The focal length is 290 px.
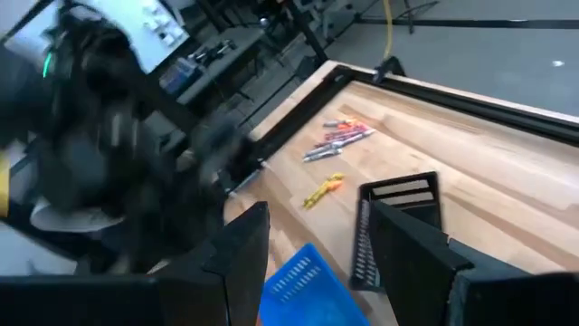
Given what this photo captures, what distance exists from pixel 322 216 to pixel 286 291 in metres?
0.141

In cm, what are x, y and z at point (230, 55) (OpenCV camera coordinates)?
(-23.0, -37.9, 103.7)

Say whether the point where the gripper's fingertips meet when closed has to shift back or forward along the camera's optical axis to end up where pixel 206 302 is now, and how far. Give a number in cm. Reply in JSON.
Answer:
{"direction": "back", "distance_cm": 6.2}

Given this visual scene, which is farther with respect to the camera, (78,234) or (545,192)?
(78,234)

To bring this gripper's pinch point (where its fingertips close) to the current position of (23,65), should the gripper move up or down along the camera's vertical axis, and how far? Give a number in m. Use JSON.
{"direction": "up", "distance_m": 0.084}

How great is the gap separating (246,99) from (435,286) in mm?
3416

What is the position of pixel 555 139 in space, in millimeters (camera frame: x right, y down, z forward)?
(336, -30, 374)

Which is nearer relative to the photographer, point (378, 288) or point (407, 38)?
point (378, 288)

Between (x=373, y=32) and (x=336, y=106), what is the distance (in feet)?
7.793

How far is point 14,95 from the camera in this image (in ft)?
0.627

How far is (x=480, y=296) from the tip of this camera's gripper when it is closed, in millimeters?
62

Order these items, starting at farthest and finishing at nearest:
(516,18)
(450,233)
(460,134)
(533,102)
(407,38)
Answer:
(407,38), (516,18), (533,102), (460,134), (450,233)

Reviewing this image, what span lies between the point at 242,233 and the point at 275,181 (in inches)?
23.10

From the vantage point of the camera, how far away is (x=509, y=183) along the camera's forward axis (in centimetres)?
37.5

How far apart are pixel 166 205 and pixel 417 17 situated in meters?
2.805

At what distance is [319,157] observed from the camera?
62.4 centimetres

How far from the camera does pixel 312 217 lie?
0.531m

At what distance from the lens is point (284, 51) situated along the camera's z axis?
3.563 m

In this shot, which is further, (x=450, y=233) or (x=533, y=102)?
(x=533, y=102)

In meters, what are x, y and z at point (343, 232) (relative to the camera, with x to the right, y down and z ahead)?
(0.078, 0.112, 0.473)

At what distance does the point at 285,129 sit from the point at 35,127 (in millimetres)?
577

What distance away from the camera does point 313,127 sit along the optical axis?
71.3cm

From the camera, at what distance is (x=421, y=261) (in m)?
0.070

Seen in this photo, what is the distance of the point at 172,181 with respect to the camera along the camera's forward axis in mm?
231

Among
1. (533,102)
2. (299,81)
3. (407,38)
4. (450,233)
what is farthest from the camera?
(299,81)

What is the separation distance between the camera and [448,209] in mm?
399

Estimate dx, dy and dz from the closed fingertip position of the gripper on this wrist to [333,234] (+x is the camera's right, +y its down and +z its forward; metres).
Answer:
(0.052, 0.100, 0.372)
